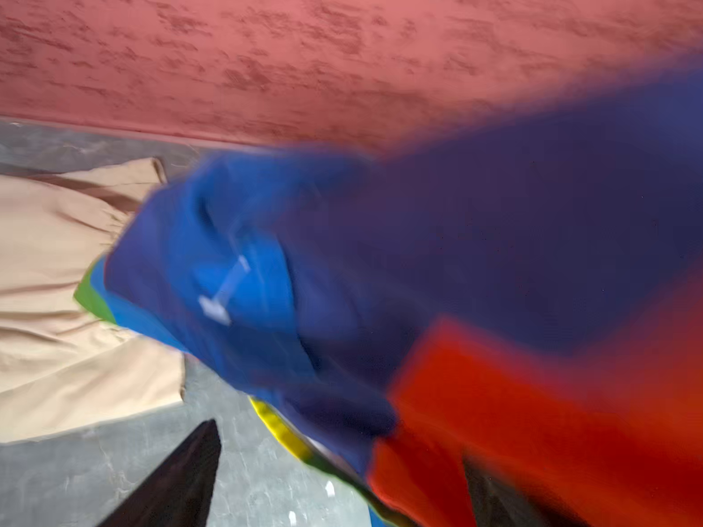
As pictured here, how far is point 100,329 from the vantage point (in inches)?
12.71

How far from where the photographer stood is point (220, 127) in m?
0.514

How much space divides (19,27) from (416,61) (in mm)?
515

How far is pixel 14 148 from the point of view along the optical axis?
425mm

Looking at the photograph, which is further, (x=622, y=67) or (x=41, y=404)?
(x=622, y=67)

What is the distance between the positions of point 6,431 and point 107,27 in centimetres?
44.8

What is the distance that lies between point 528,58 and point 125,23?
54.8 centimetres

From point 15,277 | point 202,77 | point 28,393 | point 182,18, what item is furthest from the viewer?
point 202,77

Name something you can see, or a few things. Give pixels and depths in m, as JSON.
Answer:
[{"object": "beige shorts", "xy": [6, 299], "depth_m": 0.312}]

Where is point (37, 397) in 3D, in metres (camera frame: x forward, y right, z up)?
(0.300, -0.328, -0.131)

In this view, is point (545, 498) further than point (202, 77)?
No

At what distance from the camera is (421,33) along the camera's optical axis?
406mm

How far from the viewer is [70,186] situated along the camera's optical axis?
1.344 ft

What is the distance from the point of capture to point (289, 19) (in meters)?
0.378

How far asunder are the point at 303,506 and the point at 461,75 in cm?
58.1

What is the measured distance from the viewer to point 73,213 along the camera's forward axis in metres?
0.350

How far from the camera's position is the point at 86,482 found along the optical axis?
30.2 centimetres

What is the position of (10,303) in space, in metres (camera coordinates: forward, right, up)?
(0.312, -0.373, -0.040)
